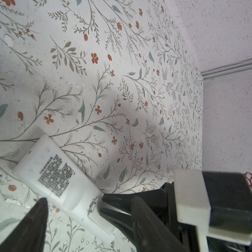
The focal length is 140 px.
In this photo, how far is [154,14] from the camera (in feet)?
1.354

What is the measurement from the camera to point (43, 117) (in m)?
0.152

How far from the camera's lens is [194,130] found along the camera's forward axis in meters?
0.681

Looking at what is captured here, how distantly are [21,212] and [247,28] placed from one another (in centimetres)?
85.6

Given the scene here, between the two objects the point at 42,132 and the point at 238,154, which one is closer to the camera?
the point at 42,132

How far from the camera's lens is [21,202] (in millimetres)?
131

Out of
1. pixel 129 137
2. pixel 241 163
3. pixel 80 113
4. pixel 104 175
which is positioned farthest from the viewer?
pixel 241 163

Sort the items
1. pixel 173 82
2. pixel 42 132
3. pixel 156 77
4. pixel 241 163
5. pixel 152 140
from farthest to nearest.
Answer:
1. pixel 241 163
2. pixel 173 82
3. pixel 156 77
4. pixel 152 140
5. pixel 42 132

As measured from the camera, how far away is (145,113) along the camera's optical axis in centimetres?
35.2

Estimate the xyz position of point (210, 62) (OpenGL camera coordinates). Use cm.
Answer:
(39.3, 29.3, -80.7)

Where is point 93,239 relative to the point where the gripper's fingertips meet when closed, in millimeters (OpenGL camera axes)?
(-27, -113, -121)

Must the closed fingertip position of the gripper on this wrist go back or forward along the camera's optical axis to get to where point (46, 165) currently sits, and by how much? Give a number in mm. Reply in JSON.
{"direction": "forward", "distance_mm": 46}

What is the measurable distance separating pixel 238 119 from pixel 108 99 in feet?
2.453

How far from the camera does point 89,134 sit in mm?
210

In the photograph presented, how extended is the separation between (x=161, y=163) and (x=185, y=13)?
511 millimetres

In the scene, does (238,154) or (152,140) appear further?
(238,154)

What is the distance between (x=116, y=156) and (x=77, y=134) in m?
0.096

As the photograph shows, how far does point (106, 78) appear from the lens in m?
0.246

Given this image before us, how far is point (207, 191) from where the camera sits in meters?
0.134

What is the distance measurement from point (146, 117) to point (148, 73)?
10.3cm

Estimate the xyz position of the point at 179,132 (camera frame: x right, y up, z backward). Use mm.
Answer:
(174, -22, -540)

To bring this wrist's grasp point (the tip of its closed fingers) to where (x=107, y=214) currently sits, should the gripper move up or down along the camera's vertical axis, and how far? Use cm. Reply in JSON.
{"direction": "down", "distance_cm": 6.0}

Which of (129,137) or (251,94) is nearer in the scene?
(129,137)

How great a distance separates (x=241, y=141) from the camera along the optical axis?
76.0 cm

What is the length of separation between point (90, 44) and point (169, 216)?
24.3cm

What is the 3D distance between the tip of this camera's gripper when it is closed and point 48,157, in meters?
0.079

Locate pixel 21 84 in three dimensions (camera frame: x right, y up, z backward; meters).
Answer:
(-0.114, 0.043, -0.132)
